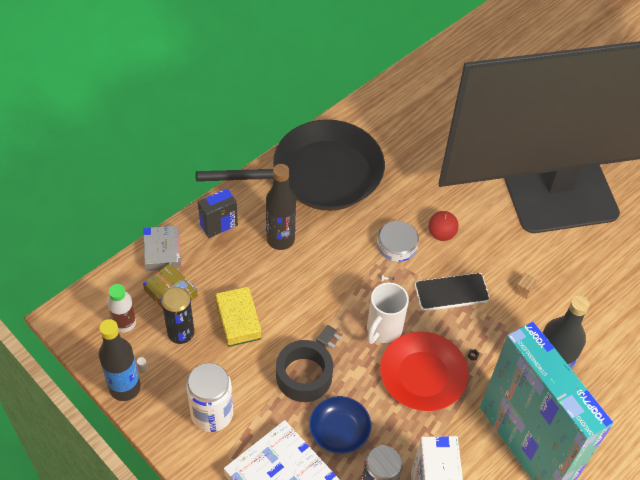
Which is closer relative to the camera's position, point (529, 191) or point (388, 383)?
point (388, 383)

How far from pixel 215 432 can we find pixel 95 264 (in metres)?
1.18

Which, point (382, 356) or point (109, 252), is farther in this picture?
point (109, 252)

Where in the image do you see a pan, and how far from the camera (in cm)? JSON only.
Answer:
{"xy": [321, 164], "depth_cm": 227.7}

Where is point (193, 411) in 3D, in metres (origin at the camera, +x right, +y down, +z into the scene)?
(-0.228, 0.309, 1.871)

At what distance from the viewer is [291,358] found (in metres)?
1.99

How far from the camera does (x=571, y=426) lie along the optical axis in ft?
5.46

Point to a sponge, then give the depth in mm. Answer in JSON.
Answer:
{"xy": [238, 316], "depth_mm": 2020}

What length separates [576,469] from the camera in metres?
1.78

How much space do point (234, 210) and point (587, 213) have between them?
75.2 cm

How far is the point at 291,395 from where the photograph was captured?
1951 millimetres

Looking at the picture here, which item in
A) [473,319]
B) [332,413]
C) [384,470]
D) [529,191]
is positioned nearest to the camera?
[384,470]

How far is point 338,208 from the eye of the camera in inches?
86.10

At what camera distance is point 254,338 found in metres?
2.02

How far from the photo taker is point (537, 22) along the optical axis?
255.3 centimetres

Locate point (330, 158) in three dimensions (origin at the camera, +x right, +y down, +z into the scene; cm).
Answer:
(2.3, -17.9, 228.7)

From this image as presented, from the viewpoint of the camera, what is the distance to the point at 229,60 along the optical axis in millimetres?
3434

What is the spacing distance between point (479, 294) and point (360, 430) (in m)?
0.39

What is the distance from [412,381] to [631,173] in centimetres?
72.9
